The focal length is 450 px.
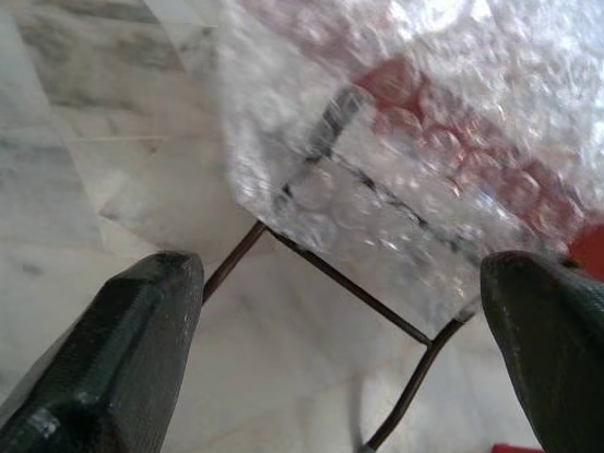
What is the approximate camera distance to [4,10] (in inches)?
36.49

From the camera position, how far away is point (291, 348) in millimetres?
835

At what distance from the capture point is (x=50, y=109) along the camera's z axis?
869 millimetres

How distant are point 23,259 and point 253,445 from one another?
50.2 cm

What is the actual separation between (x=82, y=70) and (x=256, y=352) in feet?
2.211

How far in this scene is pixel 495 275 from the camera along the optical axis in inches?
3.95

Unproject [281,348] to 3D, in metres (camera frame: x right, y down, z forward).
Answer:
(-0.038, 0.230, 0.829)

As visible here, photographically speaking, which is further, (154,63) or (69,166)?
(154,63)

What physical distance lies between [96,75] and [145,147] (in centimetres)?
19.4

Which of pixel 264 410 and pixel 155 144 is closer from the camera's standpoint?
pixel 264 410

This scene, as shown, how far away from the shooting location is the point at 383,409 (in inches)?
33.46

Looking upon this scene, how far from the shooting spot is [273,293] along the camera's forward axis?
2.862ft

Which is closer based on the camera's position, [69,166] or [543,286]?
[543,286]

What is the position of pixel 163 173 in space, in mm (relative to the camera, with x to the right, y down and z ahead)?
(-276, -105, 896)

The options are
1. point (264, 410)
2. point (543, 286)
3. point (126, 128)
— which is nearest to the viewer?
point (543, 286)

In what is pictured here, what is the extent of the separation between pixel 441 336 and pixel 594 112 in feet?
2.323

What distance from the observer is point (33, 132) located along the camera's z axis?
33.08 inches

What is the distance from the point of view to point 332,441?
789 mm

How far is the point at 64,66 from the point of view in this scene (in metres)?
0.921

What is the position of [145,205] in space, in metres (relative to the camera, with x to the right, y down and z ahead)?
(-0.296, -0.038, 0.853)

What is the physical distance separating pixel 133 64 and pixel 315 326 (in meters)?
0.687

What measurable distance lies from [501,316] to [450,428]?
921mm

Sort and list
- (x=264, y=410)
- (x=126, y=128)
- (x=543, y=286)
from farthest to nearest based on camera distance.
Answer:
1. (x=126, y=128)
2. (x=264, y=410)
3. (x=543, y=286)
